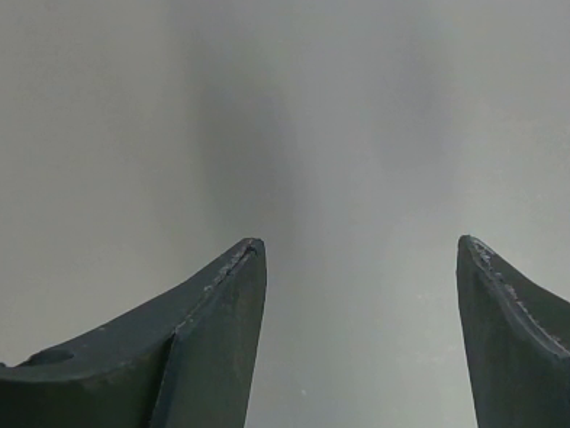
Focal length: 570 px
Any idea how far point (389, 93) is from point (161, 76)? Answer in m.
0.099 metres

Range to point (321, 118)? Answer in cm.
24.5 centimetres

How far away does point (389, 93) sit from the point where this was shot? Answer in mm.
238 millimetres

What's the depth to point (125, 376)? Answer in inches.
2.7 inches

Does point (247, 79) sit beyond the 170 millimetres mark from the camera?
yep

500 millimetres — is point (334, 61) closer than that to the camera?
yep

